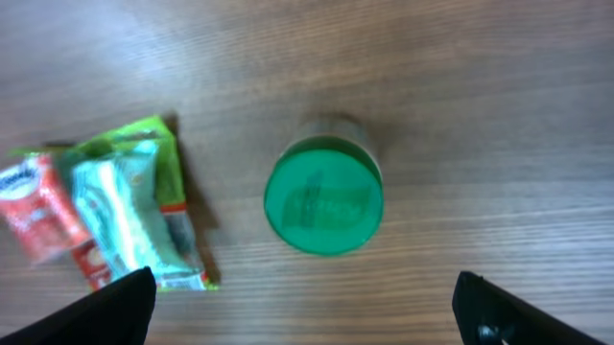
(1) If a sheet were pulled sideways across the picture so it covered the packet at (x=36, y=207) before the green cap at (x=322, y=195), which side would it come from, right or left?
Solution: left
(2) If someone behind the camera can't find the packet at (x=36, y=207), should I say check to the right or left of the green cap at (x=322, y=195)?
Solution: left
